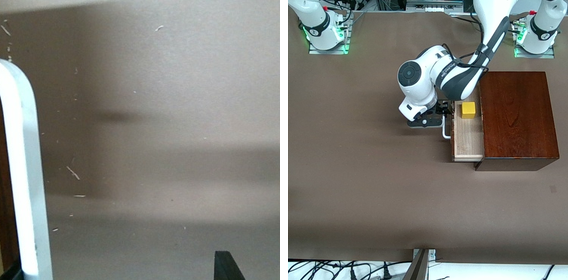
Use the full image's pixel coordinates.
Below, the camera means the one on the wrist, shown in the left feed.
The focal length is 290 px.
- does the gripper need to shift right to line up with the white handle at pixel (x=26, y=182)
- no
